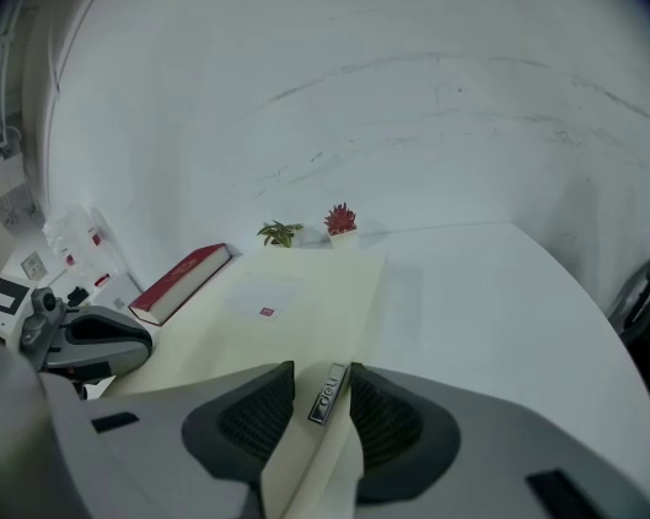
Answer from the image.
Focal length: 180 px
Roughly how far is the spot at pixel column 340, row 107 from the spot at pixel column 245, row 169 in the actual scene (centimeters)? Round it. Answer in a sentence.
The estimated distance from the spot at pixel column 245, row 169 to the spot at pixel column 340, row 107 is 23 centimetres.

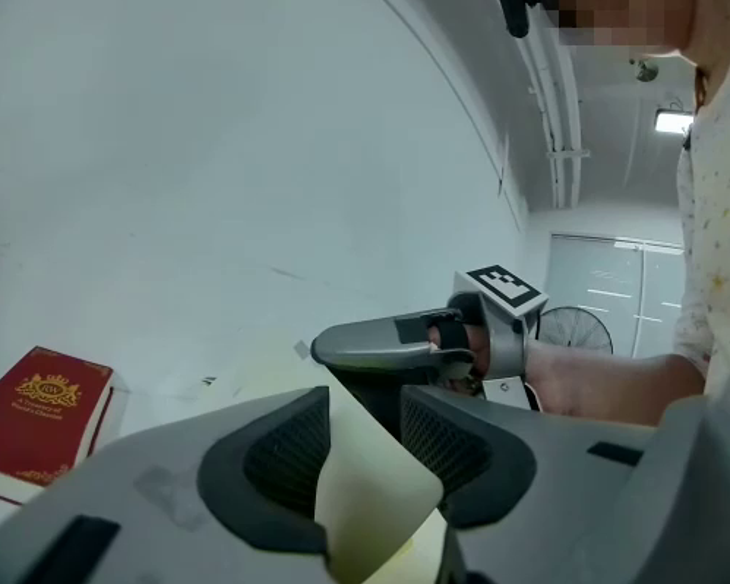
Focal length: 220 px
Roughly how far is the spot at pixel column 347, row 177 from the spot at pixel column 429, row 229 in the actual scene (centimeters)? Round it. Answer in a sentence.
The estimated distance from the spot at pixel column 429, row 229 to the spot at pixel column 347, row 177 is 39 centimetres.

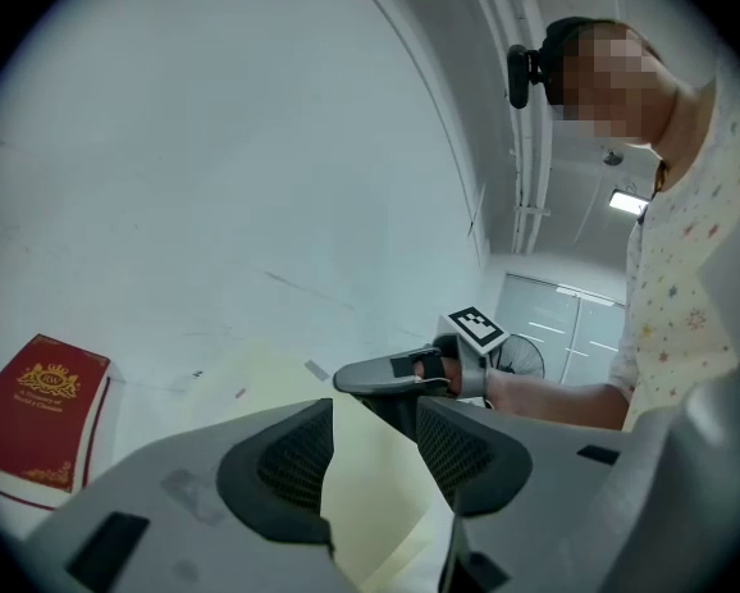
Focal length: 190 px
Roughly how far is the spot at pixel column 277, row 404 from the spot at pixel column 206, row 228 in the actual scene (centimeters)? Round it. Answer in a sentence.
The estimated distance from the spot at pixel column 206, row 228 to the spot at pixel column 277, row 404 is 46 centimetres.

